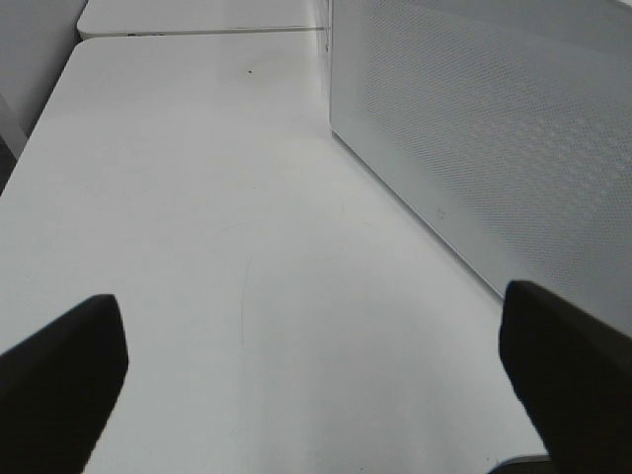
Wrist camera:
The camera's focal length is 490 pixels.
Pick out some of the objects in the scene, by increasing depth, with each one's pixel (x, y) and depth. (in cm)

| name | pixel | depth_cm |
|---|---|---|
| gray partition panel | [506, 125] | 32.5 |
| gray partition panel | [38, 38] | 64.8 |

